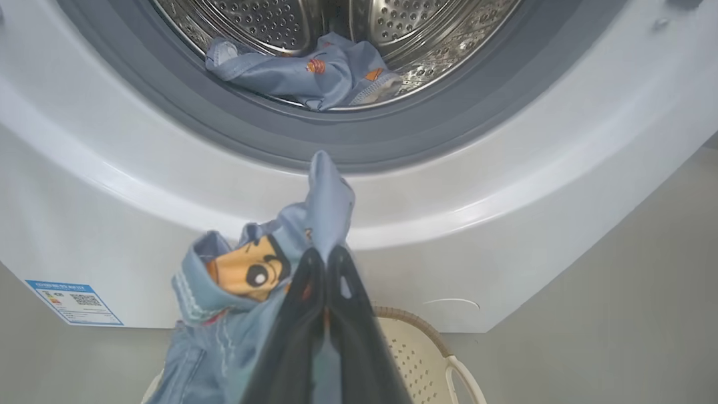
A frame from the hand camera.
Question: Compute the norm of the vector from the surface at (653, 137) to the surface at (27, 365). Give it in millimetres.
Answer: ~664 mm

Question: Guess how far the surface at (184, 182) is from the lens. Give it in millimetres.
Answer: About 242 mm from the camera.

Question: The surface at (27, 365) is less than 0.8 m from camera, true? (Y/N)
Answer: Y.

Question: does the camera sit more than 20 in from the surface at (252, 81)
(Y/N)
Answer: N.

